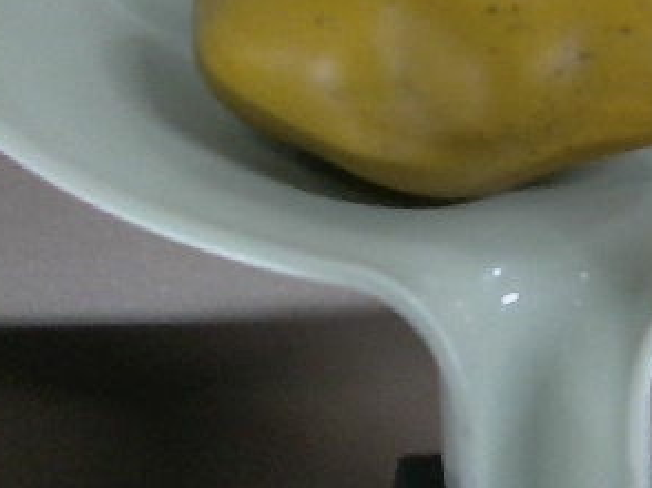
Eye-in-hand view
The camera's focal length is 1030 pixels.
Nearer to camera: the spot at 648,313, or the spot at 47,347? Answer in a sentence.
Looking at the spot at 648,313 and the spot at 47,347, what sits nearer the lens is the spot at 648,313.
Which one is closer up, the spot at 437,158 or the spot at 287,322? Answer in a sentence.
Between the spot at 287,322 and the spot at 437,158, the nearer to the camera turns out to be the spot at 437,158.
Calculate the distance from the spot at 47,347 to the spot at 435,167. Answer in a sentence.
The estimated distance from the spot at 435,167 to the spot at 47,347 is 133 millimetres.
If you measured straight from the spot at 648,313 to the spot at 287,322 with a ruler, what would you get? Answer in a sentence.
The 3D distance between the spot at 648,313 and the spot at 287,322 comes to 115 millimetres.
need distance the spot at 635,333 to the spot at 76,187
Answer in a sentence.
Measured in 3D, the distance from the spot at 635,333 to the spot at 76,187 is 77 millimetres.
